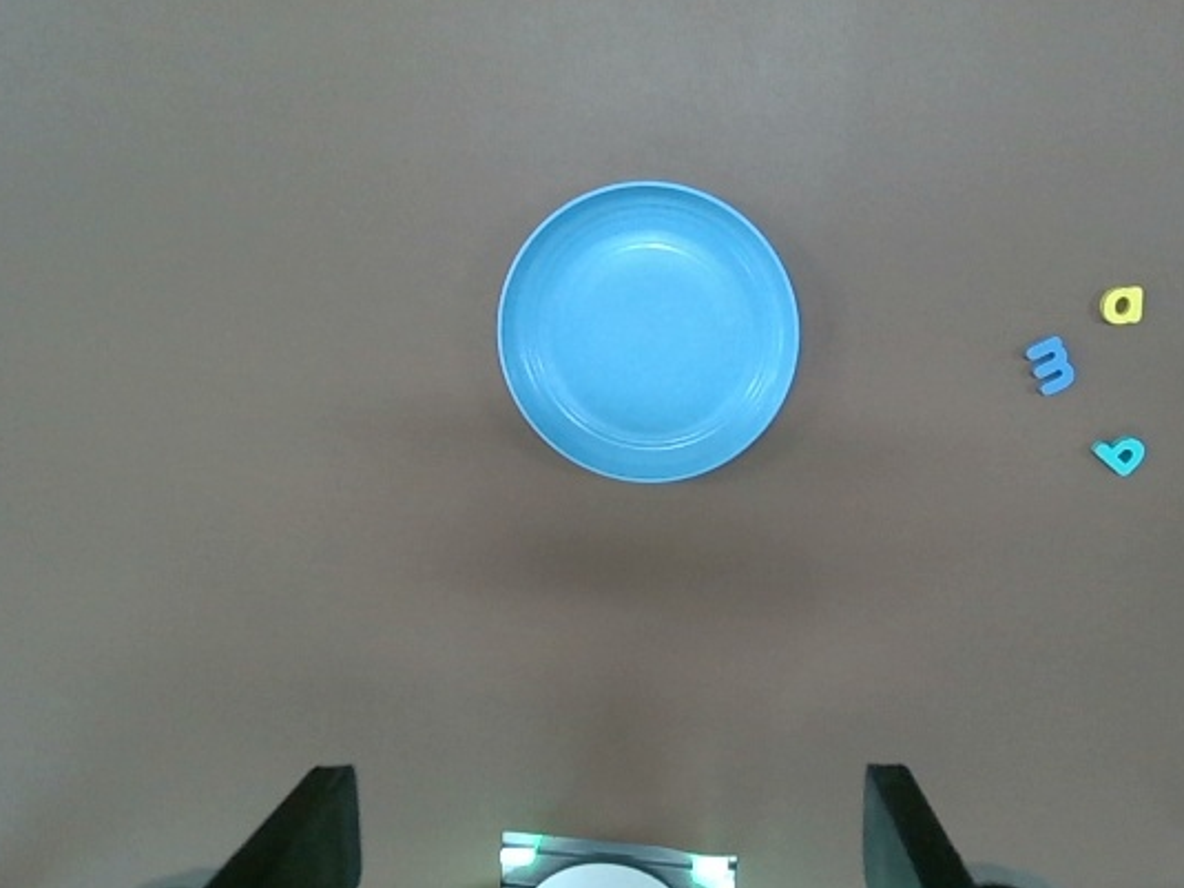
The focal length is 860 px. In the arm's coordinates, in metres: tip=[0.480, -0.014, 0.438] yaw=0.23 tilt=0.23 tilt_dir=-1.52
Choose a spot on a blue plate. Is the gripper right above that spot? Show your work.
Blue plate: pixel (649, 317)
Where the gripper would land: (679, 350)
Error right in the picture ≈ -0.020 m
Error up in the picture ≈ 0.022 m
Picture right, in the arm's axes = (cos(yaw), sin(yaw)) = (cos(0.23), sin(0.23)) = (0.974, 0.228)
Picture up, in the arm's axes = (-sin(yaw), cos(yaw)) = (-0.228, 0.974)
Move = error right · picture right + error up · picture up = -0.020 · (0.974, 0.228) + 0.022 · (-0.228, 0.974) = (-0.024, 0.017) m
Target = tip + move = (0.480, -0.014) + (-0.024, 0.017) = (0.456, 0.003) m
Length of the move = √((-0.024)² + 0.017²) = 0.029 m
Lined up (within 0.02 m)? 0.029 ≥ 0.02, so no
